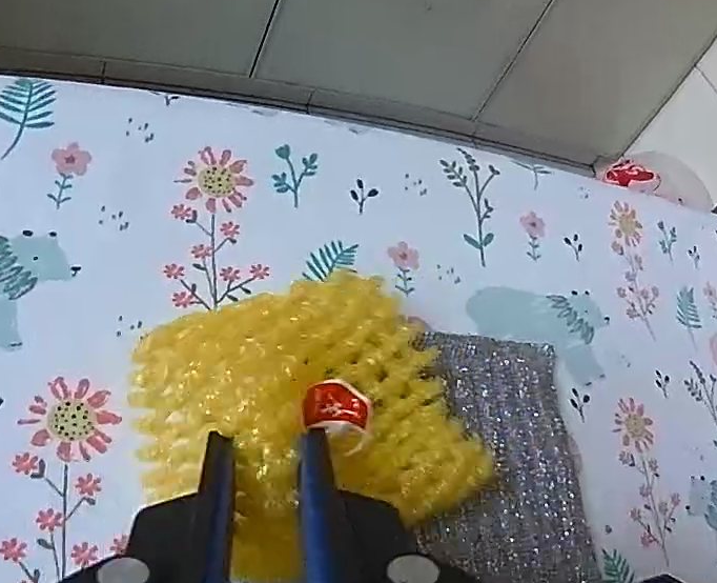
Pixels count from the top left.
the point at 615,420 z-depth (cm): 21
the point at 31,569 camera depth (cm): 11
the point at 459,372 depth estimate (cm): 18
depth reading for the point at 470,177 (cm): 23
